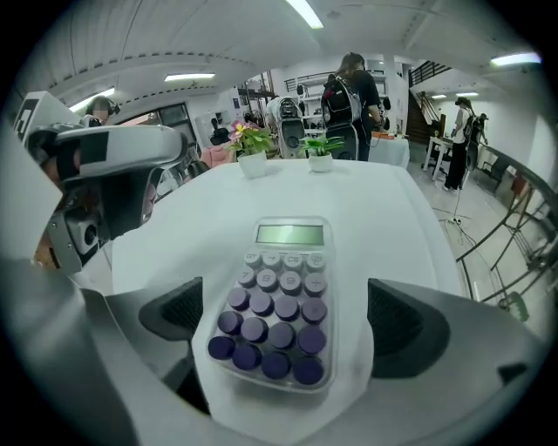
What's the 3D distance pixel (320, 149) to pixel (336, 209)? Tell me briefly.
Around 0.178 metres.
camera to pixel (320, 149) distance pls
Tell me briefly.
Roughly 0.291 metres from the viewpoint.
So how far away from us is pixel (232, 211) in this picture? Tell me briefly.
Around 0.249 metres.
For pixel (336, 209) and pixel (181, 204), whose distance to the camera is larger? Tell me briefly.
Pixel (181, 204) is more distant.
Between pixel (232, 211) and pixel (216, 289), what's the distance? Tell me briefly.
My estimate is 0.156 metres.
